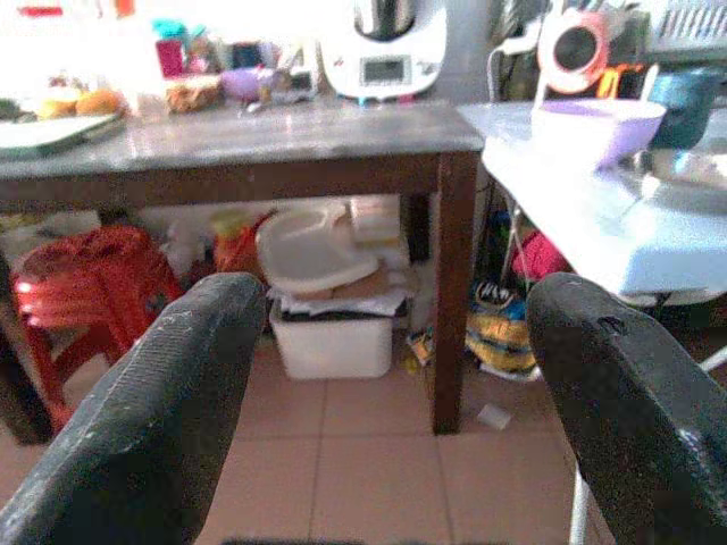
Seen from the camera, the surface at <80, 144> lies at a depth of 0.85 meters.
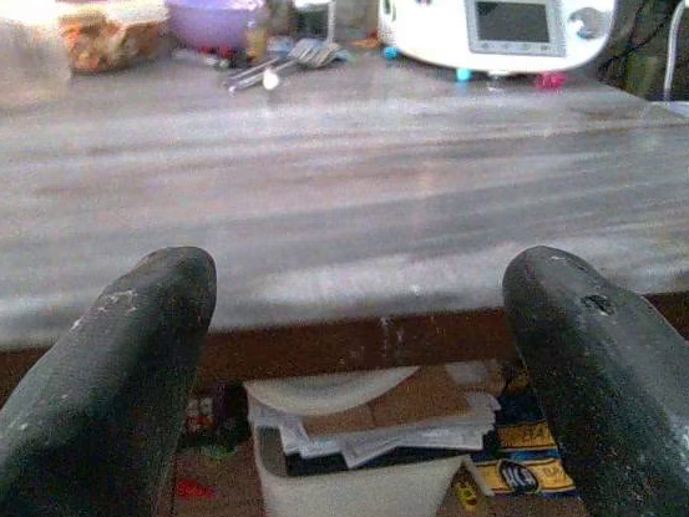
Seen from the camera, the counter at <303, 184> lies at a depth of 0.33 meters.
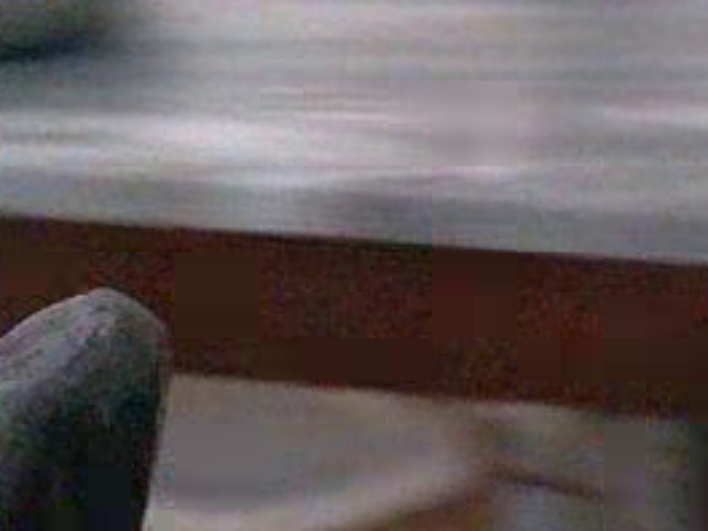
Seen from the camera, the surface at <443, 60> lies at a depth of 0.39 meters.
